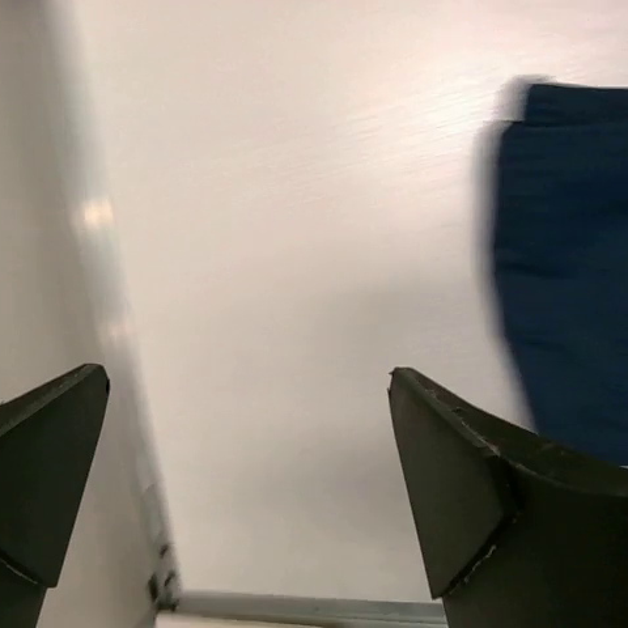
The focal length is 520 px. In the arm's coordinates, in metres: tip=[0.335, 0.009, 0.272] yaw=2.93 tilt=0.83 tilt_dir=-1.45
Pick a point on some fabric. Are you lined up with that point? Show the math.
Fabric: pixel (592, 221)
Where the gripper would land if lowered straight down: (373, 305)
Gap right in the picture ≈ 0.141 m
Gap up in the picture ≈ 0.061 m
Picture right, in the arm's axes = (cos(yaw), sin(yaw)) = (cos(2.93), sin(2.93)) = (-0.978, 0.210)
Picture up, in the arm's axes = (-sin(yaw), cos(yaw)) = (-0.210, -0.978)
Move = gap right × picture right + gap up × picture up = 0.141 × (-0.978, 0.210) + 0.061 × (-0.210, -0.978) = (-0.151, -0.030) m
Target = tip + move = (0.335, 0.009) + (-0.151, -0.030) = (0.184, -0.021) m
Length of the move = √((-0.151)² + (-0.030)²) = 0.154 m
Lined up (within 0.02 m)? 0.154 ≥ 0.02, so no
